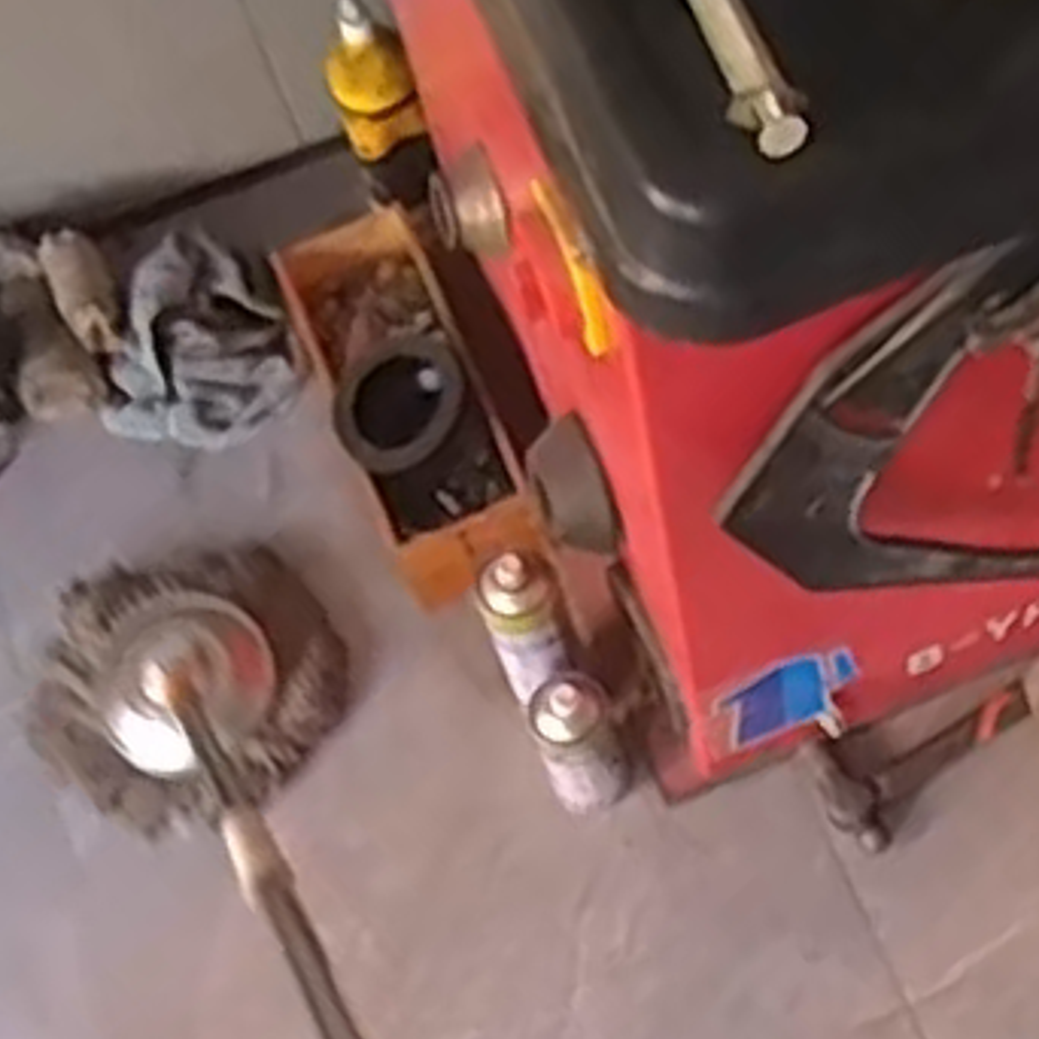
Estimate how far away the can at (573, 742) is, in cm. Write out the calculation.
Opposite edges: (558, 674), (606, 809)
True size ~ 11.6 cm
Size in pixels = sqrt((606 - 558)**2 + (809 - 674)**2) = 143 px
Focal length ~ 1700 px
Depth = focal length * true size / size in pixels = 1700 * 11.6 / 143 = 137.9 cm
